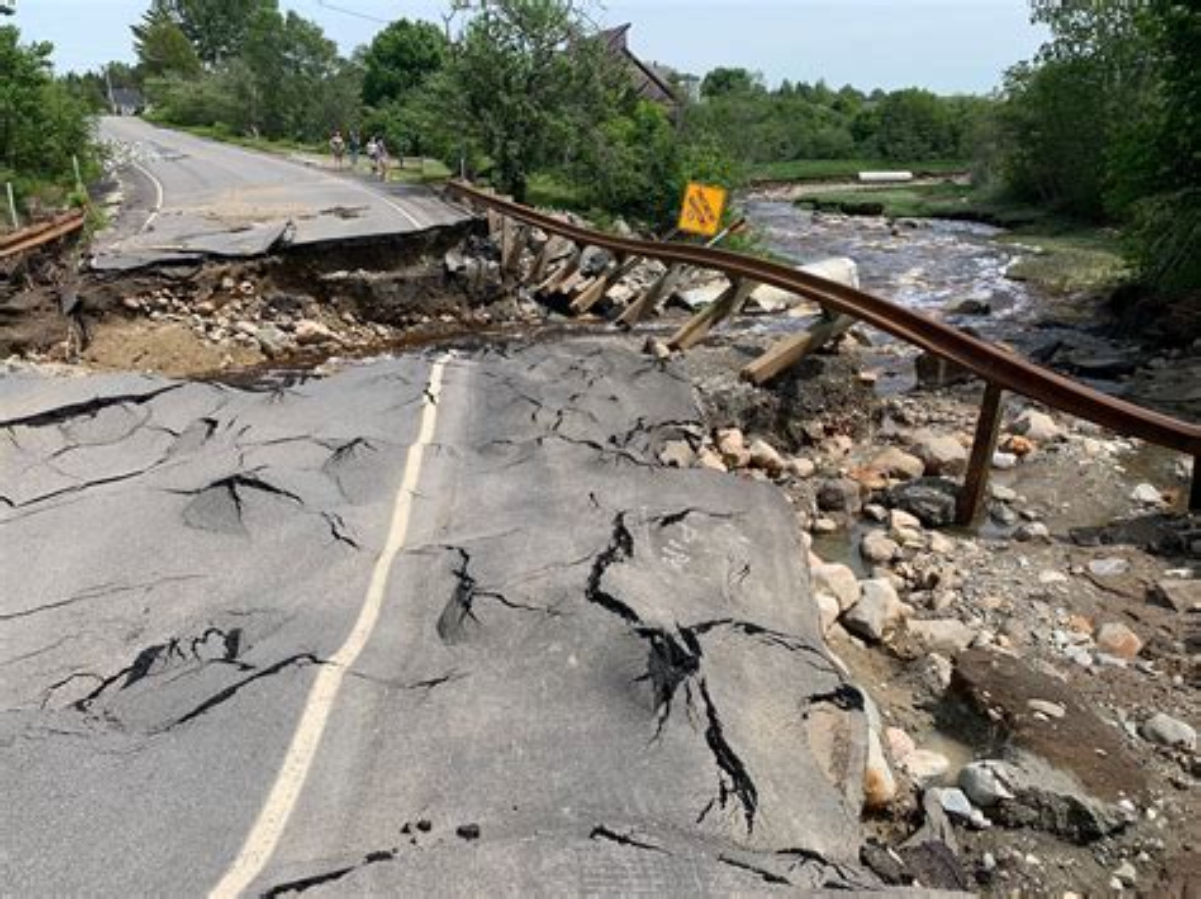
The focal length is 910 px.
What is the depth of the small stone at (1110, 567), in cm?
589.8
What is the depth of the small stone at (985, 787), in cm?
389.5
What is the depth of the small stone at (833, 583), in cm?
539.8
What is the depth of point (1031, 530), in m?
6.641
